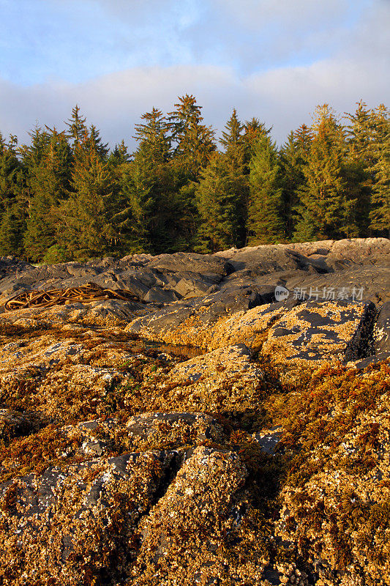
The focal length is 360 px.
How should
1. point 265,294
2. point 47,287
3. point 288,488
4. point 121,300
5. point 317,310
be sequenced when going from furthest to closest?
point 47,287
point 121,300
point 265,294
point 317,310
point 288,488

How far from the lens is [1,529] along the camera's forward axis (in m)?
2.16

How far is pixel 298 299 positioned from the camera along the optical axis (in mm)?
6113

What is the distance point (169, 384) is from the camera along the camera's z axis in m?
3.93

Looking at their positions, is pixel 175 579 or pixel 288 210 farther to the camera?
pixel 288 210

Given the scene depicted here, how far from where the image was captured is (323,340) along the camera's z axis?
4574 millimetres

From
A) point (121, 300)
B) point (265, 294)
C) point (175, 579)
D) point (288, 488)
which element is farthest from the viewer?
point (121, 300)

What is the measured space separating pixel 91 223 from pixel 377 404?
3882 centimetres

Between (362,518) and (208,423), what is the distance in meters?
1.35

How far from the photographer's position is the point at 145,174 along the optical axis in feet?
139

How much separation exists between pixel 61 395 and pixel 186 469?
1.95m

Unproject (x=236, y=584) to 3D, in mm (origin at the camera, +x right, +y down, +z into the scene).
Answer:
(218, 1522, 1864)

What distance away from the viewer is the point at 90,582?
6.36 ft

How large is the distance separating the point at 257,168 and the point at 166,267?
1132 inches

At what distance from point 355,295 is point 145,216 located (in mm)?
39062

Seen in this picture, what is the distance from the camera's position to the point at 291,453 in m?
2.73

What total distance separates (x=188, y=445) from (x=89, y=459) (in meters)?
0.76

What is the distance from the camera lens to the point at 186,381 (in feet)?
12.8

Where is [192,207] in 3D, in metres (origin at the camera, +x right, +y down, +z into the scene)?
(-0.28, -10.72, 44.81)

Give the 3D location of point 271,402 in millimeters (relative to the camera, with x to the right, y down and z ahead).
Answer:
(757, 1088, 3543)

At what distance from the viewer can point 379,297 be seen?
595cm

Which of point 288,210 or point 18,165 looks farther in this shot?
point 18,165

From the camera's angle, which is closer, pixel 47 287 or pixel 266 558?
pixel 266 558
